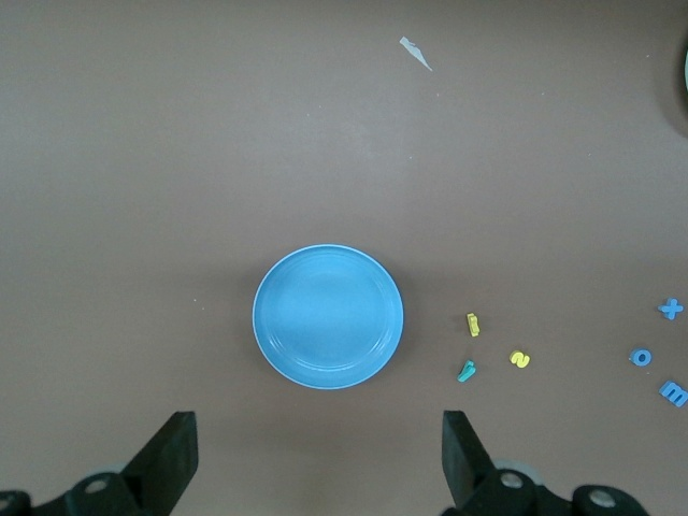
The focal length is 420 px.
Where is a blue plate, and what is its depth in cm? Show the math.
Pixel: (328, 309)
Edges: (253, 316), (402, 316)
Size in pixels = 402 - 253 = 149 px
True size ~ 19.7 cm
Distance from the camera = focal length * true size / size in pixels = 420 * 19.7 / 149 = 55.5 cm
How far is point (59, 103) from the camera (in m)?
0.527
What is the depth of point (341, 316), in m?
0.570
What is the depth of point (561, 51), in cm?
52.4
